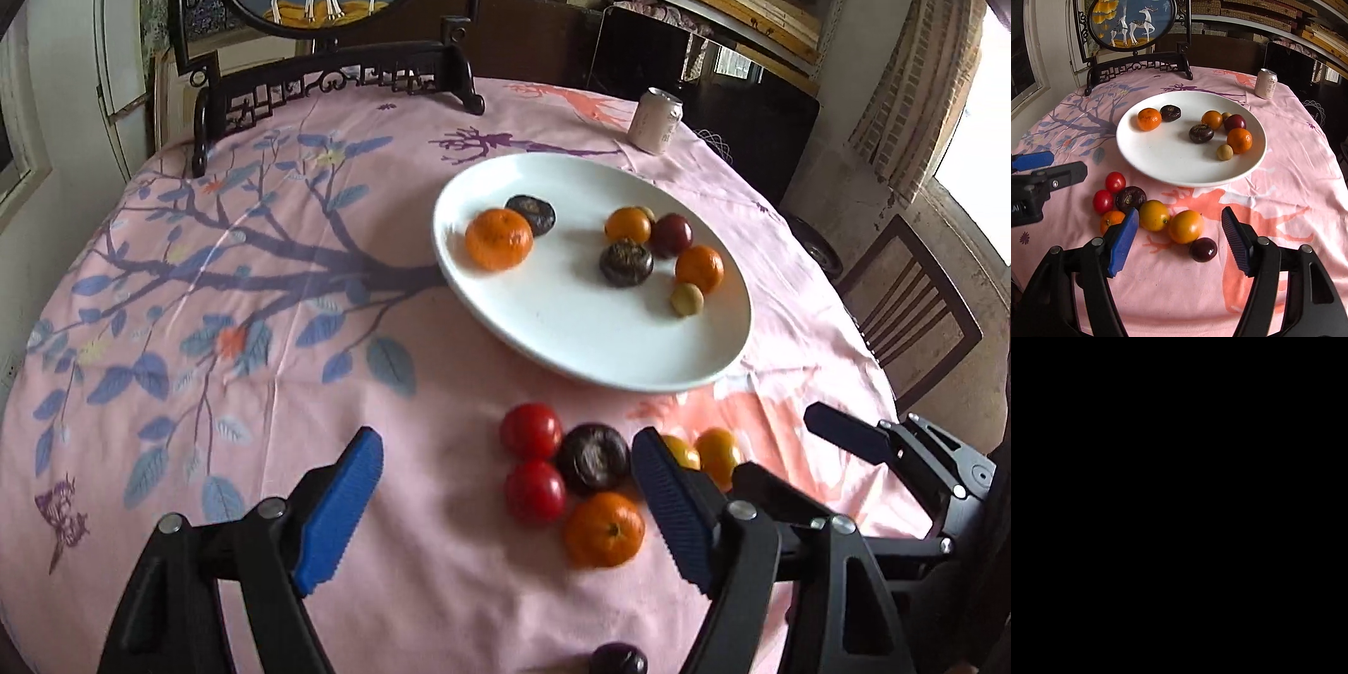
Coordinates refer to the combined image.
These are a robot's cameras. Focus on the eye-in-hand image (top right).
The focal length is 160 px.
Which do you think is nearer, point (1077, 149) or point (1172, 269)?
point (1172, 269)

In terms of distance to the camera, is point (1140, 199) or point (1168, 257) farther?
point (1140, 199)

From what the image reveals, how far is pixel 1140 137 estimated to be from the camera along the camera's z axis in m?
0.274

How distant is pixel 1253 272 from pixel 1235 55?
123.3 cm

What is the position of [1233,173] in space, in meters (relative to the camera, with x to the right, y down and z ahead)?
(0.074, 0.007, 0.210)

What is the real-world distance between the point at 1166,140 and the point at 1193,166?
7.2 centimetres

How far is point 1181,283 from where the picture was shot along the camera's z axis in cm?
13.9

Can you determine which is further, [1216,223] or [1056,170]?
[1216,223]

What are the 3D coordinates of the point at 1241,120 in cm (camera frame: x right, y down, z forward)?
(10.6, -8.3, 25.3)

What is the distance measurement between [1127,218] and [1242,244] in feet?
0.245

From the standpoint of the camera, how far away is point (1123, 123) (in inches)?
10.32

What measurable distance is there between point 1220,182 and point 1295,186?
5.59 inches

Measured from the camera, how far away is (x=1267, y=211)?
18.8 cm

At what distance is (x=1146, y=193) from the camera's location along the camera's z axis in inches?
8.38

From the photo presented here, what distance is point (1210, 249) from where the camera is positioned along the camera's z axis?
14.2 centimetres

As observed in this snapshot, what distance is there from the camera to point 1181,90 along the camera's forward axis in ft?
1.356

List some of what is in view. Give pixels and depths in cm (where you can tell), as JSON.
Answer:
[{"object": "orange fruit", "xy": [1211, 120], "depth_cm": 26.4}, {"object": "dark brown fruit", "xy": [1170, 113], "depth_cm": 29.1}, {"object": "small mandarin", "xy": [1111, 220]}, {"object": "dark plum", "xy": [1203, 249], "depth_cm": 14.2}, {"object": "pink tablecloth", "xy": [1287, 181], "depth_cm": 21.4}, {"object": "red plum", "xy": [1234, 122], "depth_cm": 25.3}]

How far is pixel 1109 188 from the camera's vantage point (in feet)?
0.632
